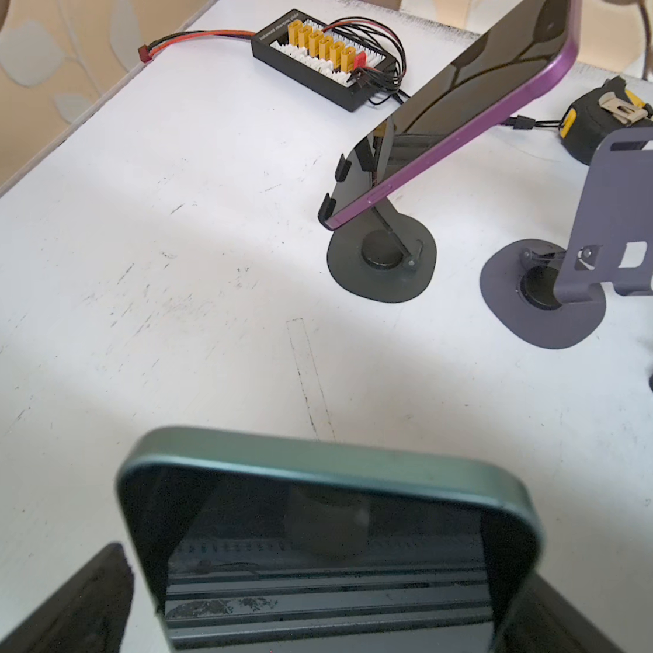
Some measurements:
### Suppose the gripper grabbed at its current spot and missed the purple phone at column 520, row 59; from the camera's view, was the purple phone at column 520, row 59 to the left or right of the miss? Format: JSON
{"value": "right"}

### Swinging the camera to the right, is the purple phone at column 520, row 59 lost from view later or earlier than the middle of the current shot? Format: JSON
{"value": "later"}

